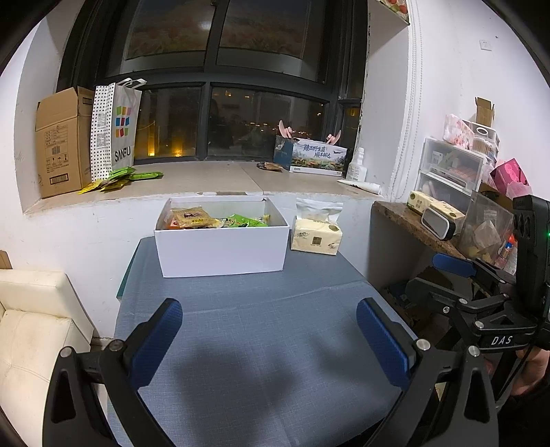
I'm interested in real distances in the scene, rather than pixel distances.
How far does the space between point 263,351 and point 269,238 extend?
227 millimetres

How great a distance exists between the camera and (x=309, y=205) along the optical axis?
1.787 feet

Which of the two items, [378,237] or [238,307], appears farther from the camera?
[378,237]

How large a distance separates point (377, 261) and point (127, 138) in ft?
4.430

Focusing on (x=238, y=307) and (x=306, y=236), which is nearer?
(x=238, y=307)

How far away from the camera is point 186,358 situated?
0.886ft

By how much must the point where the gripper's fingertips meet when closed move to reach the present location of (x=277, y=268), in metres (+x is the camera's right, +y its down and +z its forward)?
(0.014, 0.037, 0.364)

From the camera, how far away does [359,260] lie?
91.2cm

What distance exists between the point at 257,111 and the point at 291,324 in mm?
1019

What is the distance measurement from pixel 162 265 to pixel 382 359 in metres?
0.431

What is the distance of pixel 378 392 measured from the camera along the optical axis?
0.236 metres

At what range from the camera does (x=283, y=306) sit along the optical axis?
400 millimetres

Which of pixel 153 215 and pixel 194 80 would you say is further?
pixel 194 80

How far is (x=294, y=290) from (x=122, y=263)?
545 millimetres

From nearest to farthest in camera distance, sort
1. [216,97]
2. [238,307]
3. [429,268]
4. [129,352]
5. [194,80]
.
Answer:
[129,352] → [238,307] → [194,80] → [216,97] → [429,268]

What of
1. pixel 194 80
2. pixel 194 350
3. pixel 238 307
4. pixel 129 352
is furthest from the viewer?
pixel 194 80

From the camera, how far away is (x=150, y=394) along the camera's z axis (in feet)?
0.653

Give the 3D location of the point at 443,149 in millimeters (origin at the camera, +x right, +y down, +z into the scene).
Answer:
(753, -388, 633)

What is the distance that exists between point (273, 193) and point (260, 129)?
0.591 m

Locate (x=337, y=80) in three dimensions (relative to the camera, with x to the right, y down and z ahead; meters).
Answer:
(0.380, -0.908, 0.929)

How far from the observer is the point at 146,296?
36.2 cm

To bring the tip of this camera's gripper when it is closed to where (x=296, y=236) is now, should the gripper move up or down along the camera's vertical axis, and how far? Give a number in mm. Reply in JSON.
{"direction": "up", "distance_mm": 38}

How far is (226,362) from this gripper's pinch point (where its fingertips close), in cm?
22.5

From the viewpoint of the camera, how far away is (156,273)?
42.7 cm

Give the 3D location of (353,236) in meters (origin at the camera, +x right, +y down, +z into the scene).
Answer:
(0.334, -0.007, 0.820)

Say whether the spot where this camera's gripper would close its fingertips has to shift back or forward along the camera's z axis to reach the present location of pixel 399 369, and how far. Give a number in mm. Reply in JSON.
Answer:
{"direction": "back", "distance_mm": 69}

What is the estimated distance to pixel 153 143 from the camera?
0.878 m
